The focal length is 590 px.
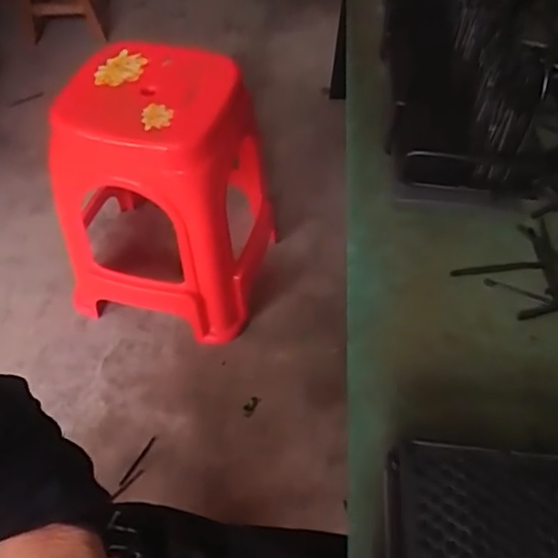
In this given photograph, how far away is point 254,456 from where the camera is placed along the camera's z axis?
44.18 inches

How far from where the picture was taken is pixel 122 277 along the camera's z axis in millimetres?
1186

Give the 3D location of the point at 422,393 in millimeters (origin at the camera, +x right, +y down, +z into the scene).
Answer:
(126, 101, 520)

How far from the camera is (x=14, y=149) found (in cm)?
175.7

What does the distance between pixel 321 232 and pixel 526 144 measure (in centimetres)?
88.5

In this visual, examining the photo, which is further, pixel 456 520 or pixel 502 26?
pixel 502 26

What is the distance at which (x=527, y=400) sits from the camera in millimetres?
519

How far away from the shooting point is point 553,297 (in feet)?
1.96

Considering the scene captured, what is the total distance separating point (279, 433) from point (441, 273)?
639mm

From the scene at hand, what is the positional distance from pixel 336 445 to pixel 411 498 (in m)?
0.75

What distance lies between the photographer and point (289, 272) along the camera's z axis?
139.9 cm

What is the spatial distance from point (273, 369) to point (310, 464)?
0.726 feet

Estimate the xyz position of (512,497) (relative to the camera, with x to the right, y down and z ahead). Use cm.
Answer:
(15.5, 14.6, 39.3)

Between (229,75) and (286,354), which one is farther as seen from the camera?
(286,354)

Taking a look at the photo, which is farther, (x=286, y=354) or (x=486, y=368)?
(x=286, y=354)

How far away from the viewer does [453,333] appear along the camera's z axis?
0.56 m

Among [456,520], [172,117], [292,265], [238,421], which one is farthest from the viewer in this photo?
[292,265]

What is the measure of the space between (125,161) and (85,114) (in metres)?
0.12

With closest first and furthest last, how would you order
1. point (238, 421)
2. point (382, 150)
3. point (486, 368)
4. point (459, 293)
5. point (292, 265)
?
point (486, 368), point (459, 293), point (382, 150), point (238, 421), point (292, 265)

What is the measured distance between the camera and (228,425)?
1159 millimetres

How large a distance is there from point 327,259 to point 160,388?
19.75 inches

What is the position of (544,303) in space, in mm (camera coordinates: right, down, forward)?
(268, 25, 594)

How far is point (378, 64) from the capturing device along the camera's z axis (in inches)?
33.32
